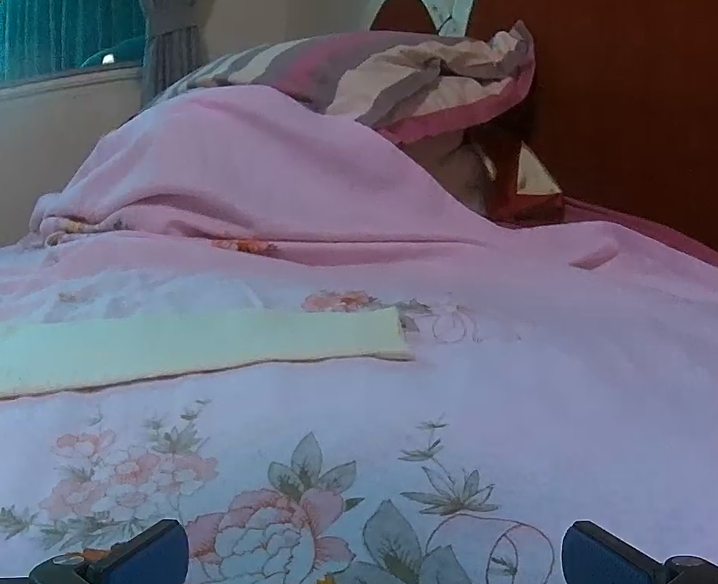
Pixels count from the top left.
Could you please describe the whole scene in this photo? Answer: The photo shows a bed with a floral cover and a long, pale strip of fabric lying across it. Behind that are a heaped pink blanket and a striped pillow, with a headboard at the back and a curtained window at the upper left. The tips of two dark gripper fingers can be seen at the bottom edge.
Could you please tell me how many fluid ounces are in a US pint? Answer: 16 US fluid ounces
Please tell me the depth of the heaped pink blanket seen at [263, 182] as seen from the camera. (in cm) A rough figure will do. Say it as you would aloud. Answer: Sixty-two centimetres.
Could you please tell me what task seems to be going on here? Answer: It looks as though a piece of cloth is being folded or handled on a bed, though the exact task isn't certain.
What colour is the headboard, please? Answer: Dark reddish brown
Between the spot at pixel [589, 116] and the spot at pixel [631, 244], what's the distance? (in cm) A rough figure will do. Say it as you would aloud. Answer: Thirty centimetres.
